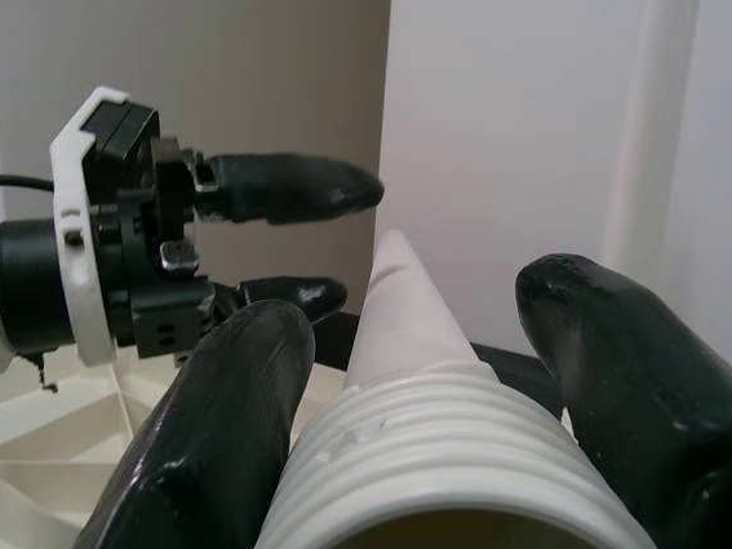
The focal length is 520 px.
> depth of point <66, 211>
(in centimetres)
Roughly 15.2 cm.
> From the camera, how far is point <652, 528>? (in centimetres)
Roughly 6.1 cm.
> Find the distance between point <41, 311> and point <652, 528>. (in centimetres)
Roughly 16.5 cm.
